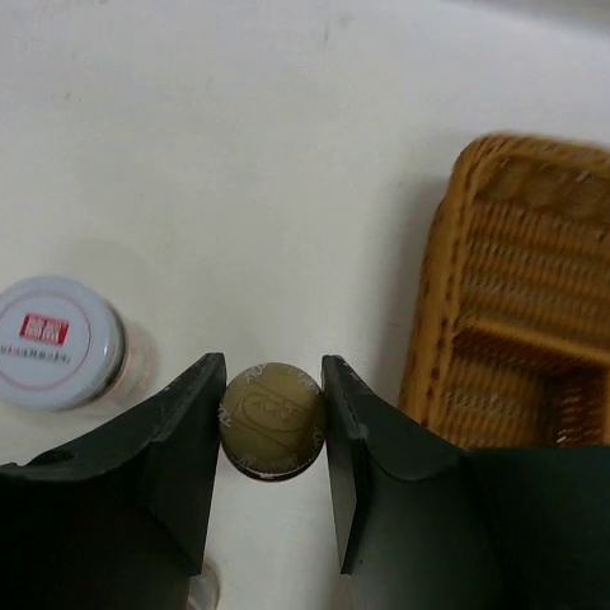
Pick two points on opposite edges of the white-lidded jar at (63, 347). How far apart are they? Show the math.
True span ≈ 6.0 cm
Edge pixels: (63, 277), (63, 408)
Apparent span = 408 - 277 = 131 px
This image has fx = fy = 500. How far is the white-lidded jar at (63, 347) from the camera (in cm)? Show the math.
Depth = focal length * true span / apparent span = 500 * 6.0 / 131 = 22.9 cm
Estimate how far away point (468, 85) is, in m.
0.373
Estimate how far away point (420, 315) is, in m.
0.301
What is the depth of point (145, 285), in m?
0.326
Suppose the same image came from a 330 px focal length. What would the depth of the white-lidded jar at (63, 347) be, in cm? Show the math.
Depth = focal length * true span / apparent span = 330 * 6.0 / 131 = 15.1 cm
